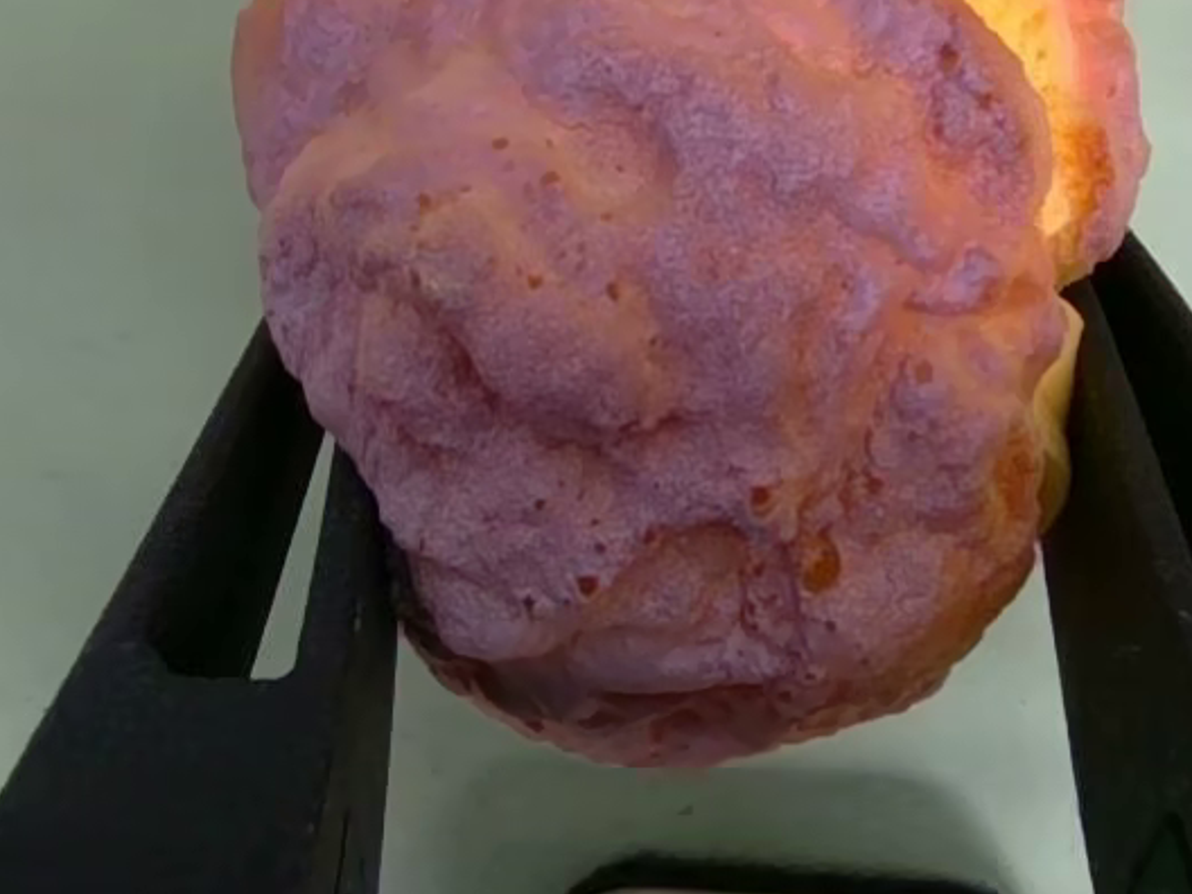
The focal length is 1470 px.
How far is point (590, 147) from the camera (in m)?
0.10
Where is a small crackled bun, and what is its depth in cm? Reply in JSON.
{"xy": [680, 235], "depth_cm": 9.5}
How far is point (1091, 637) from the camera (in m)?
0.10
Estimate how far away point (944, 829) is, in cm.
15.5
